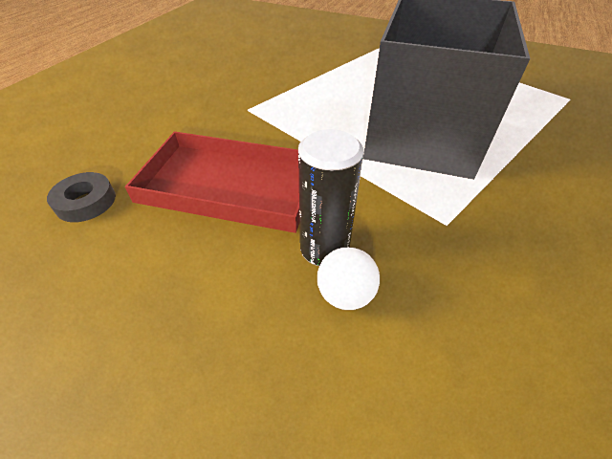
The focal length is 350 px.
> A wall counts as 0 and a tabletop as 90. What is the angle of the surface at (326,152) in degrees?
90 deg.
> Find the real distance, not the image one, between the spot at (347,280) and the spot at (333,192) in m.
0.075 m.
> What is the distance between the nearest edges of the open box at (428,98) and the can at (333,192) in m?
0.142 m.
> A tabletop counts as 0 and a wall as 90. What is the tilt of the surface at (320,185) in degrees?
90 deg.
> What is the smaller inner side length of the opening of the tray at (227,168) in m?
0.114 m.
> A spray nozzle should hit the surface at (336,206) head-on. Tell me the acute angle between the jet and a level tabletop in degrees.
0 deg.
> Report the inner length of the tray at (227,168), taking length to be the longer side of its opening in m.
0.202 m.
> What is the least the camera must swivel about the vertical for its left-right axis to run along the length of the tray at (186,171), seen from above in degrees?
14 deg.
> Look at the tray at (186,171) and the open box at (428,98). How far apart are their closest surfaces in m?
0.064 m.
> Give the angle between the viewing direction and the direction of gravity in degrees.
42 deg.
